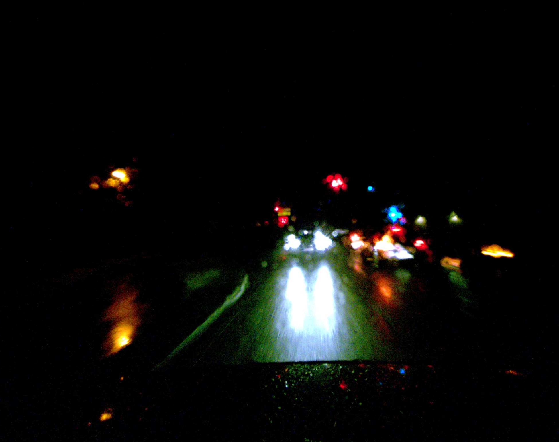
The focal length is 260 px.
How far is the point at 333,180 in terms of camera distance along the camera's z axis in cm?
2622

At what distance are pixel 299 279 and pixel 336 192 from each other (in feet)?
62.8

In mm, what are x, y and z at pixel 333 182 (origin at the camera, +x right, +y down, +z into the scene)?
(5558, -3912, 26177)

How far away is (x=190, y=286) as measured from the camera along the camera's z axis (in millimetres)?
7557

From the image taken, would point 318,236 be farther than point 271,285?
Yes

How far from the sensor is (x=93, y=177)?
75391 mm

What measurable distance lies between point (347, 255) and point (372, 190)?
45.2 ft

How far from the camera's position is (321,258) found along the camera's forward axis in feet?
46.1

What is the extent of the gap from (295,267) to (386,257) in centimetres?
405

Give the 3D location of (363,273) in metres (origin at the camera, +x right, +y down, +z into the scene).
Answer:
(3.01, 1.85, 8.94)

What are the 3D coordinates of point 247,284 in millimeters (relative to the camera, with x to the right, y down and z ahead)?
(-956, 1965, 8259)

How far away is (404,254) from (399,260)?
279 millimetres

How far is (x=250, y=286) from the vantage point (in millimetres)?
7917

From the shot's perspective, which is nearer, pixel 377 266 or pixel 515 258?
pixel 515 258

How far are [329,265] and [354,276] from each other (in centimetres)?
289

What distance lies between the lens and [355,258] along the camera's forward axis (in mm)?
13125

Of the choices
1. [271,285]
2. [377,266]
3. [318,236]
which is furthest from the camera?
[318,236]

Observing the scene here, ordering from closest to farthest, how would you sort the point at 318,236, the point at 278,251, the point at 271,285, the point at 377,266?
the point at 271,285 → the point at 377,266 → the point at 318,236 → the point at 278,251

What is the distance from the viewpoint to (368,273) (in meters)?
8.85

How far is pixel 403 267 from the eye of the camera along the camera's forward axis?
28.0ft

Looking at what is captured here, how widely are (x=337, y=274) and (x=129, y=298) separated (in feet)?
20.2

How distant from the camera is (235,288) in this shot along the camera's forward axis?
7.24 m
